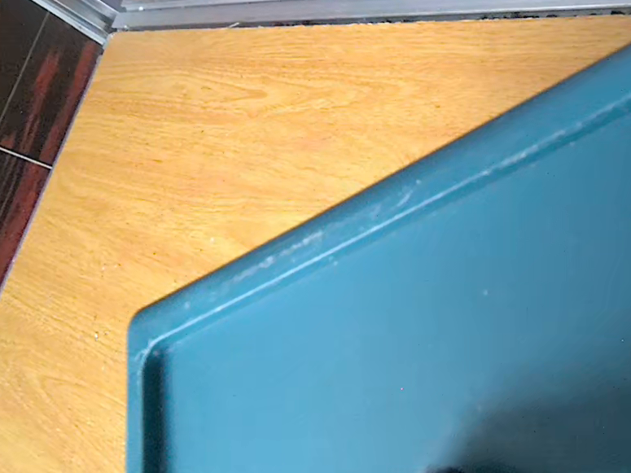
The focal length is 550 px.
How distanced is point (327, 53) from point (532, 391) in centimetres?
42.5

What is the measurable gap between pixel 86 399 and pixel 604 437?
54.0 cm

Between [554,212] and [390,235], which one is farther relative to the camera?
[390,235]

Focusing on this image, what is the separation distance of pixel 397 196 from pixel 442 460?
0.048m

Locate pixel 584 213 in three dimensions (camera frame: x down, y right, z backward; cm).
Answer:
(-0.4, 4.7, -8.9)

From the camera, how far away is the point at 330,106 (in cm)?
45.7

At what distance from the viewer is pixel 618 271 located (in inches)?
3.30

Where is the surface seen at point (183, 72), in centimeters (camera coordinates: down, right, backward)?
(-16.5, -13.5, -60.6)

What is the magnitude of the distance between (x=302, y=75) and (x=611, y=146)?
422mm

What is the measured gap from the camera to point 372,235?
116 mm

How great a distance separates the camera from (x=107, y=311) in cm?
56.9

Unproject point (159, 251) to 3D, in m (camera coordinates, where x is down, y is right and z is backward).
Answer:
(0.011, -0.139, -0.545)

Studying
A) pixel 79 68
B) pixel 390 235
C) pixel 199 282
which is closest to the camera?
pixel 390 235

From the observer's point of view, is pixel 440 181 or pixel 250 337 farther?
pixel 250 337

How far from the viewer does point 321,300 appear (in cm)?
12.1

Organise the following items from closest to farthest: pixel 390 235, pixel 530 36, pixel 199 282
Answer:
pixel 390 235 → pixel 199 282 → pixel 530 36

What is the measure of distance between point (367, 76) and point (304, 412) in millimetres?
363

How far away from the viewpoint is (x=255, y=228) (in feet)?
1.547

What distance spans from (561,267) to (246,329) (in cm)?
7.3

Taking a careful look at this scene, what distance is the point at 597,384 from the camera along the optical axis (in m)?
0.083

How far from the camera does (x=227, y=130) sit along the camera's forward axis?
530 mm

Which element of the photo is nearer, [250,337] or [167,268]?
[250,337]

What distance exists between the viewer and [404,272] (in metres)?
0.109
